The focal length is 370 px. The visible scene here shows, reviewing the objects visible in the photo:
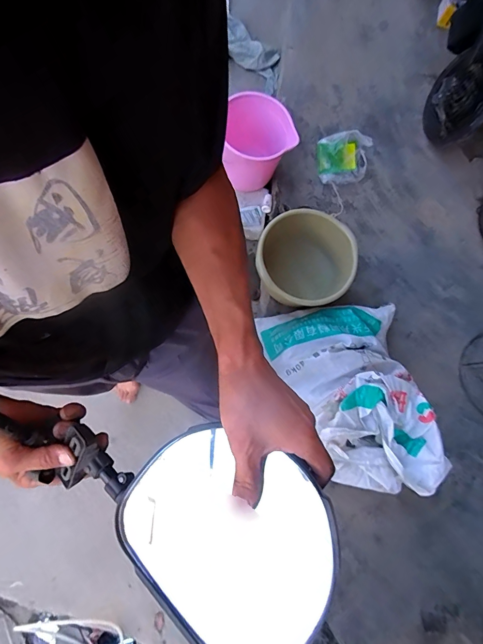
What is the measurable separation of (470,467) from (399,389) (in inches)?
18.12

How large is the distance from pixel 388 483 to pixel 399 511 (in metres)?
0.242

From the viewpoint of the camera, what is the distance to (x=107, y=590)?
3.994ft

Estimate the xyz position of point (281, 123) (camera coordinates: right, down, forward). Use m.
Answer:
(0.143, -0.702, 1.296)

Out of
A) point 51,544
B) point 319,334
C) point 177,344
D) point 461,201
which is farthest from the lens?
point 461,201

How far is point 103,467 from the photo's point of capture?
395 millimetres

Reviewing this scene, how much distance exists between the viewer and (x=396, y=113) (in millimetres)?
1555

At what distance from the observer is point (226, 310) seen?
0.357 metres

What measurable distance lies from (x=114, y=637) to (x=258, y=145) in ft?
5.946

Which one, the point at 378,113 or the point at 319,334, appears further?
the point at 378,113

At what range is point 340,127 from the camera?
61.91 inches

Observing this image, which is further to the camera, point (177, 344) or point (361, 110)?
point (361, 110)

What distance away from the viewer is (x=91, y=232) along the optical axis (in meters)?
0.290

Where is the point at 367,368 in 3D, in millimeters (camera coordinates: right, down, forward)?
(399, 148, 1162)

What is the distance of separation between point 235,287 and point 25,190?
0.192 m

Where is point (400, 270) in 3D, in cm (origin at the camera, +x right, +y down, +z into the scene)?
(62.0, -20.1, 142.7)

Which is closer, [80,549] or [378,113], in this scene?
[80,549]

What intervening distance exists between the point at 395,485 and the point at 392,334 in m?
0.549

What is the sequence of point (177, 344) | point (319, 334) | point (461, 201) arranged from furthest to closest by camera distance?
point (461, 201) > point (319, 334) > point (177, 344)

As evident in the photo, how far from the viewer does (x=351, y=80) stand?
158.2 cm

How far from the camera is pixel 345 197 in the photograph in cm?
147.6

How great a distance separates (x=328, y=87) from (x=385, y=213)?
0.606m

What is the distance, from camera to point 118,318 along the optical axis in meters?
0.499
